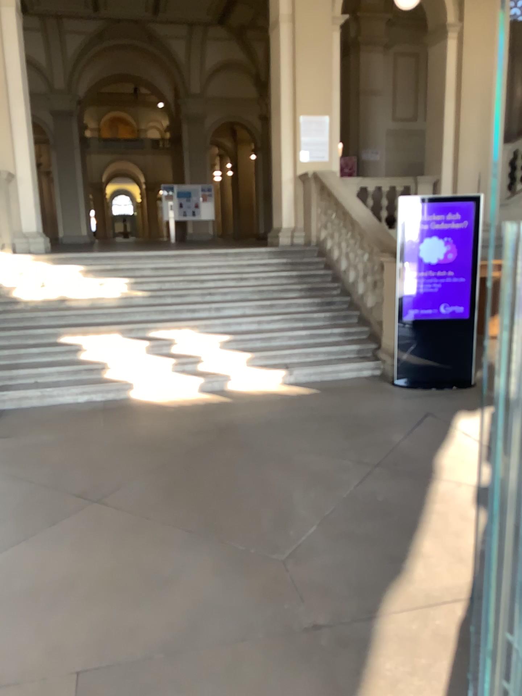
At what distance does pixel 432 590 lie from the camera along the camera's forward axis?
8.02ft

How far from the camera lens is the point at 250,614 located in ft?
7.54

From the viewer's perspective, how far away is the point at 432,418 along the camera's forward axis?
455cm

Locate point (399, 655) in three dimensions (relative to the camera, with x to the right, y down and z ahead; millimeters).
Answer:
(507, 1142, 2062)

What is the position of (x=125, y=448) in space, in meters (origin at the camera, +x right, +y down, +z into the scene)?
(-0.97, 0.78, 4.09)

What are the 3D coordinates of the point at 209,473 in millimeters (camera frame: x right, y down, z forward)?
(-324, 851, 3648)

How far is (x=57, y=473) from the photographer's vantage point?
12.1ft

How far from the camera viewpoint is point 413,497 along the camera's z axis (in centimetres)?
327

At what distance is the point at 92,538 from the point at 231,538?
708 millimetres

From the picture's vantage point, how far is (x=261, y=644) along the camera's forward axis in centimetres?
213

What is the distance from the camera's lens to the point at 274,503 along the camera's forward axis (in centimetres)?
323

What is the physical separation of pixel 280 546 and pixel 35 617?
1.12 metres

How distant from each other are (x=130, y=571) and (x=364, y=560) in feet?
3.56

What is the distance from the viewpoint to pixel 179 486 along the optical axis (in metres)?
3.46

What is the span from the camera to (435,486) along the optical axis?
11.1ft

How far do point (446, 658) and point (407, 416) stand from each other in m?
2.68
